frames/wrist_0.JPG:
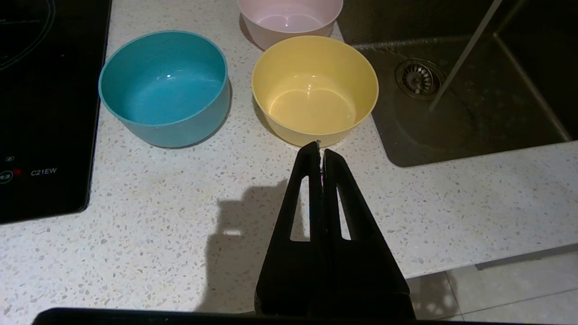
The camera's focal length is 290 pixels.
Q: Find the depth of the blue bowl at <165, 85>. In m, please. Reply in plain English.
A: The distance from the camera to the blue bowl at <165, 85> is 0.329 metres.
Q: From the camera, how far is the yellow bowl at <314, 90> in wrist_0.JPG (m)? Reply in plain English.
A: Measured from the camera, the yellow bowl at <314, 90> in wrist_0.JPG is 0.340 metres away.
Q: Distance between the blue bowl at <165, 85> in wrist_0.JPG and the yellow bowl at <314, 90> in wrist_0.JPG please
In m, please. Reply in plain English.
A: In the real scene, the blue bowl at <165, 85> in wrist_0.JPG and the yellow bowl at <314, 90> in wrist_0.JPG are separated by 0.168 metres, point to point.
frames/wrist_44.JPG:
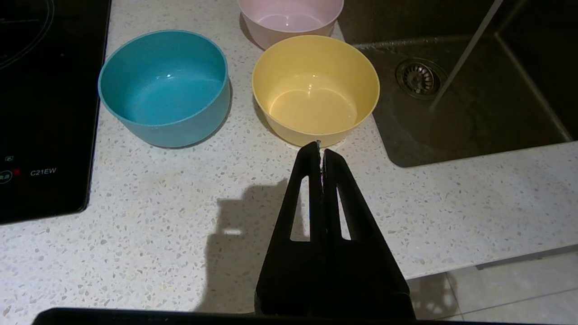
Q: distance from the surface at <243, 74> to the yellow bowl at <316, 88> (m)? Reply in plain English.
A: The estimated distance from the yellow bowl at <316, 88> to the surface at <243, 74> is 0.088 metres.
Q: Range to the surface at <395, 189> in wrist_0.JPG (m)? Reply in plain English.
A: The camera sees the surface at <395, 189> in wrist_0.JPG at a depth of 0.298 metres.
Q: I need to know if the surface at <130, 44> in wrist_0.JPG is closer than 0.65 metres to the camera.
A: Yes.
